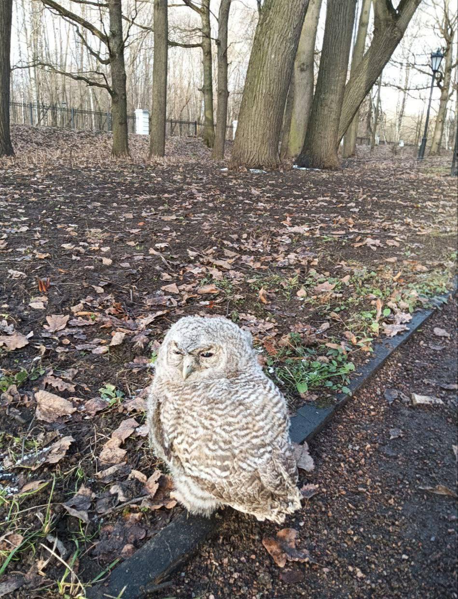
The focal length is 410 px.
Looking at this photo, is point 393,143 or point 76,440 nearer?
point 76,440

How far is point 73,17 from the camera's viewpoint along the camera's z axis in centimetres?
1199

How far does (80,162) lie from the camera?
39.9 feet

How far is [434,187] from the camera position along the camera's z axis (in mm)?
11188

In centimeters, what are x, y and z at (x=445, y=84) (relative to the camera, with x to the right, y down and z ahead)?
(1499, -1486, 2834)

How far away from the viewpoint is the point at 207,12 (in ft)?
55.1

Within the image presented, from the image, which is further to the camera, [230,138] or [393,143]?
[393,143]

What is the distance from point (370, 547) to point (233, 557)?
2.36 ft

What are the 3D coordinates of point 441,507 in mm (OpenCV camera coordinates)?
(1213, 1182, 2334)

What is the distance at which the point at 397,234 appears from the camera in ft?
23.1

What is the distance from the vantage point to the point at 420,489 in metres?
2.47

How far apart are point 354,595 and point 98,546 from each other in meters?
1.27

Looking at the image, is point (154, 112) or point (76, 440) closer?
point (76, 440)

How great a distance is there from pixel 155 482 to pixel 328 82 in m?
12.2

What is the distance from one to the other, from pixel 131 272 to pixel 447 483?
3754 mm

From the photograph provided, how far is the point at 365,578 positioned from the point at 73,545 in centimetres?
145

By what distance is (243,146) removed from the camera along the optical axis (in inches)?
434

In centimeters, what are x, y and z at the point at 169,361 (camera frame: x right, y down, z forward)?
(-32, 33, 220)

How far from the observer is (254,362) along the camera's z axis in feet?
7.61

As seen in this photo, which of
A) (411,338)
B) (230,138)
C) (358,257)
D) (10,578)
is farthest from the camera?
(230,138)

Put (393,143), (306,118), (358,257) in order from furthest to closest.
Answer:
(393,143)
(306,118)
(358,257)

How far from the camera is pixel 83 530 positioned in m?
2.11

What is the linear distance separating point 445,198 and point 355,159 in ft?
37.7
